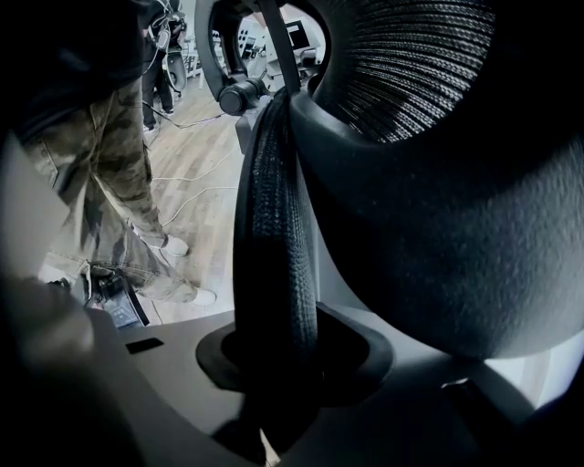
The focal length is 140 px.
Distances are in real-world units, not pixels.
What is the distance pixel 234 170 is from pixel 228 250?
2.587 feet

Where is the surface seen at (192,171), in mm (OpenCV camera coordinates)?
(-903, -544, 1014)

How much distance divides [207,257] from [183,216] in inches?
14.51

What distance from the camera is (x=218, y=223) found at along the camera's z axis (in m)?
0.946

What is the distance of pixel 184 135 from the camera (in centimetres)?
113.8

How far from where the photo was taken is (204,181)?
1030 mm

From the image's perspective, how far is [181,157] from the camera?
1022mm

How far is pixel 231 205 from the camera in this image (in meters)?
1.040

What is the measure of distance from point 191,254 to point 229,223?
13.70 inches

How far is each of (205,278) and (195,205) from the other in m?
0.557

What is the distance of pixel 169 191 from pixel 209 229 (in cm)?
51.1

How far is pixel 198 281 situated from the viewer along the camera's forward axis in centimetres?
74.4

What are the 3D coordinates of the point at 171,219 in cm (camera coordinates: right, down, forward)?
(-88.5, -9.6, 80.7)

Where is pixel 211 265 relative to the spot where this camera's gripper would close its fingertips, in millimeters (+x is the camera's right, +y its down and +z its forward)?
(-529, 165, 707)

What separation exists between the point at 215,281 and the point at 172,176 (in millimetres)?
981

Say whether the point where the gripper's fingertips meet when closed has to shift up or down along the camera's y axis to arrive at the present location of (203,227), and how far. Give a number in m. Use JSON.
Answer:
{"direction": "up", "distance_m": 0.089}

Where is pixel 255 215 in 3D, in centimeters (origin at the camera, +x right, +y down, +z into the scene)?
(-1.8, -0.8, 6.4)

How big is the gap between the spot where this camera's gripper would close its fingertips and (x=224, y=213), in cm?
104.7

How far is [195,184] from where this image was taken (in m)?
0.984

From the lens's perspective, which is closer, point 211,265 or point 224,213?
point 211,265

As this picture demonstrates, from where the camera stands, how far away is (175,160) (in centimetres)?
98.6

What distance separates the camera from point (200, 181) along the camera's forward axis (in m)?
1.013
